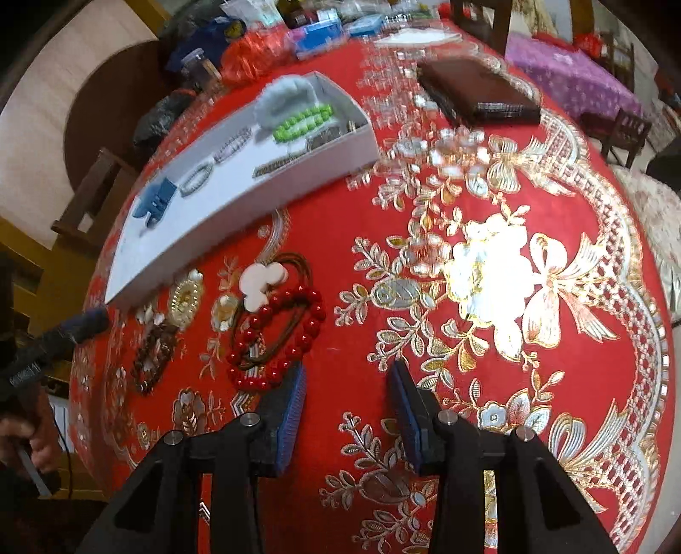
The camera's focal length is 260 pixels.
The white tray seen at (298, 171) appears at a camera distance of 6.7 in.
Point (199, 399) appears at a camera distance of 6.4 in.
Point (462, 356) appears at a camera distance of 4.7 in.
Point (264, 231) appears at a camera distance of 7.7 in.
